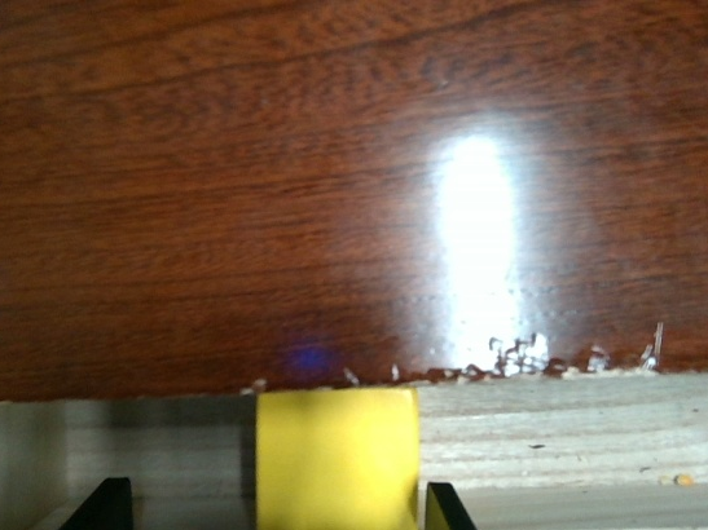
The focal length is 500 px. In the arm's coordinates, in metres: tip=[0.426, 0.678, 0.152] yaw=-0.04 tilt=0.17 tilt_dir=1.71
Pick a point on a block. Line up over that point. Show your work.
Block: at (337, 466)
Going straight down, the gripper lands at: (283, 494)
Error right in the image ≈ 0.018 m
Error up in the image ≈ 0.011 m
Image right, in the arm's axes = (cos(yaw), sin(yaw)) = (cos(-0.04), sin(-0.04)) = (0.999, -0.040)
Image up, in the arm's axes = (-sin(yaw), cos(yaw)) = (0.040, 0.999)
Move = error right × image right + error up × image up = 0.018 × (0.999, -0.040) + 0.011 × (0.040, 0.999) = (0.018, 0.010) m
Target = tip + move = (0.426, 0.678) + (0.018, 0.010) = (0.444, 0.688) m
Length of the move = √(0.018² + 0.010²) = 0.021 m
Already lined up (within 0.02 m)? 0.021 ≥ 0.02, so no
